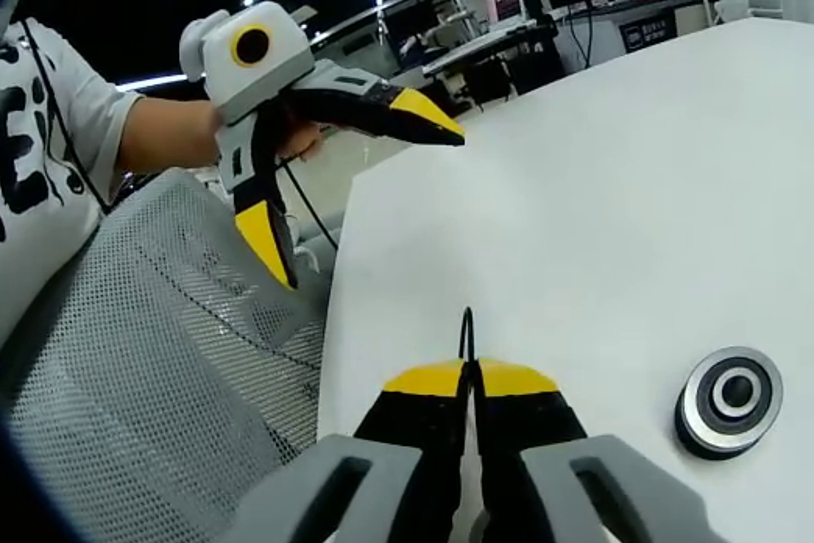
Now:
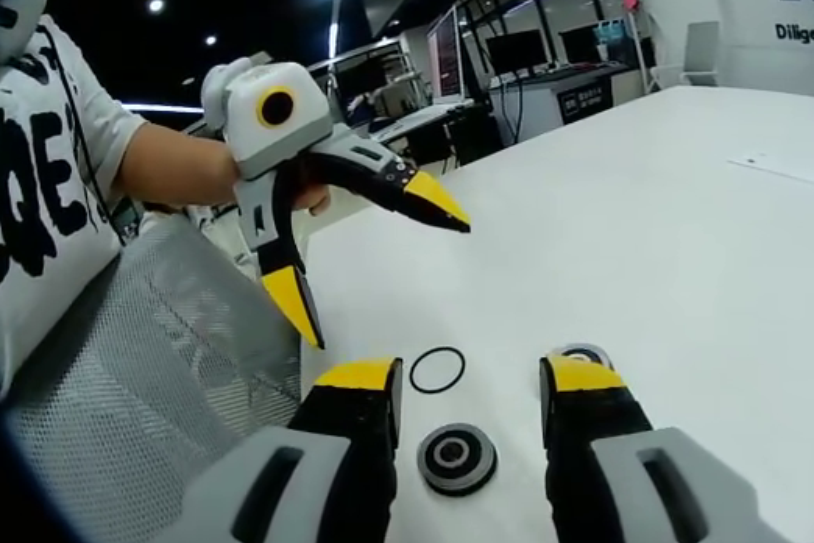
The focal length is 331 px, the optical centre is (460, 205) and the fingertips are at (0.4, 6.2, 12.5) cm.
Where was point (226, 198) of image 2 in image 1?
[214, 151]
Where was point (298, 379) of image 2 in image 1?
[319, 348]
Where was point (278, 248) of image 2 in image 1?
[253, 186]
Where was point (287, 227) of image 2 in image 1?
[268, 165]
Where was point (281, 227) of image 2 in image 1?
[259, 165]
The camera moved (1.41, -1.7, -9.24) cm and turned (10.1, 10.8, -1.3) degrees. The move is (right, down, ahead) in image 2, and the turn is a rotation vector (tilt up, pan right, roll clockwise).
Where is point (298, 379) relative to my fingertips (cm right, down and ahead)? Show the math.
Match in image 1: (319, 348)
Lens distortion: too large to triangulate
Depth ≈ 26.1 cm
Right of the camera ≈ -15.8 cm
Down from the camera ≈ 17.0 cm
Offset = (right, down, depth) − fingertips = (-15.8, 17.0, 26.1) − (0.4, 6.2, 12.5) = (-16.2, 10.8, 13.6) cm
Between the fingers? no
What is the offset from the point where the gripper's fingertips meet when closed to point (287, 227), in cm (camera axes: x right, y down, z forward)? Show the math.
Match in image 1: (268, 165)
Lens distortion: significant, but it mostly cancels in the depth
Corrected for the turn = (268, 165) rotated by (-10.1, -10.8, 1.3) degrees = (176, 217)
Shift in x = 176 − 287 = -111 px
Pixels from centre = 176 − 460 = -284 px
Depth = (focal length × move right − pixels from centre × move ahead) / shift = (331 × 1.41 − (-284) × (-9.24)) / (-111) = (466.71 − 2624.16) / (-111) = -2157.45 / (-111) = 19.4 cm
Right of the camera ≈ -11.3 cm
Down from the camera ≈ 1.4 cm
Offset = (right, down, depth) − fingertips = (-11.3, 1.4, 19.4) − (0.4, 6.2, 12.5) = (-11.7, -4.8, 6.9) cm
Between the fingers? no
